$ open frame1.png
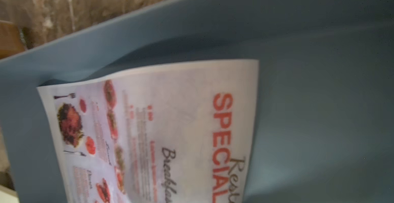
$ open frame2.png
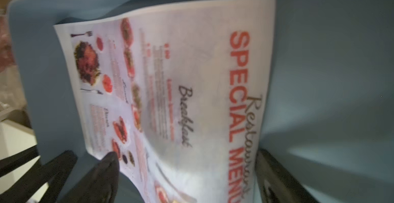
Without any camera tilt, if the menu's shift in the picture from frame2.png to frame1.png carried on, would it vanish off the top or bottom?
bottom
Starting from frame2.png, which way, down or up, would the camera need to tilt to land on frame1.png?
up
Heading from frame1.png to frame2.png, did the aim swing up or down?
down
